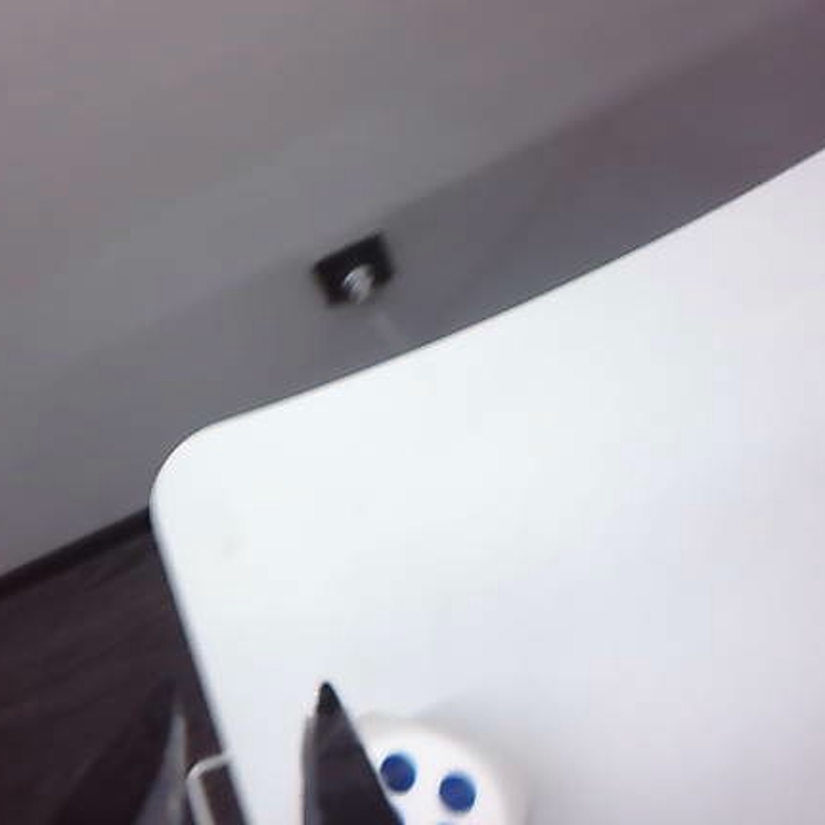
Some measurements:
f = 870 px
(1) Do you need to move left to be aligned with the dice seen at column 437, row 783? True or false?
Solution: False
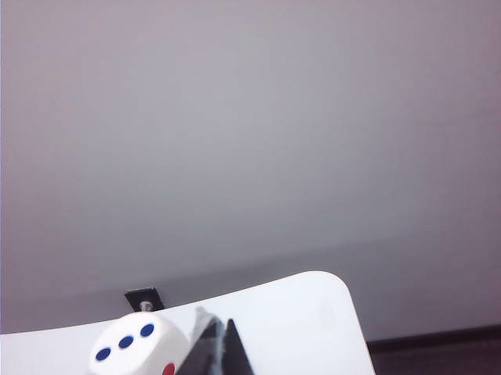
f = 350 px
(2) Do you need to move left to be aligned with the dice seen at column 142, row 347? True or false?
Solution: True
